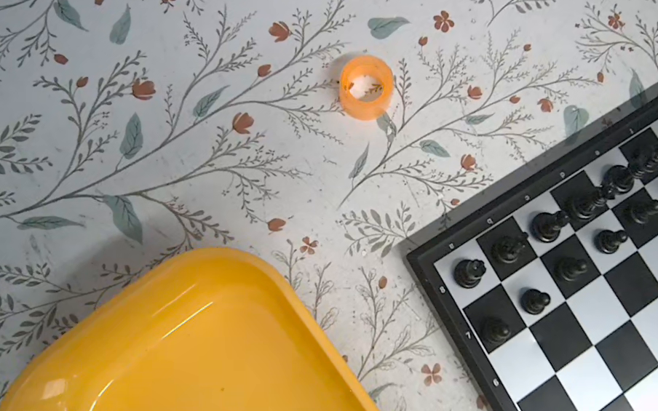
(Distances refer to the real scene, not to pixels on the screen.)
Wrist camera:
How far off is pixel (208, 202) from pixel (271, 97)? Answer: 85 mm
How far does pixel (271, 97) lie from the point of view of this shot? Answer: 367 mm
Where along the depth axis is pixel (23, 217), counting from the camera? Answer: 351 mm
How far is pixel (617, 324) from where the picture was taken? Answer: 302 mm
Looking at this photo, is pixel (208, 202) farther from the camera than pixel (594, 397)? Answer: Yes
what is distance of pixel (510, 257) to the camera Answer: 306 mm
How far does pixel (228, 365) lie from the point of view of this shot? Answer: 318 mm
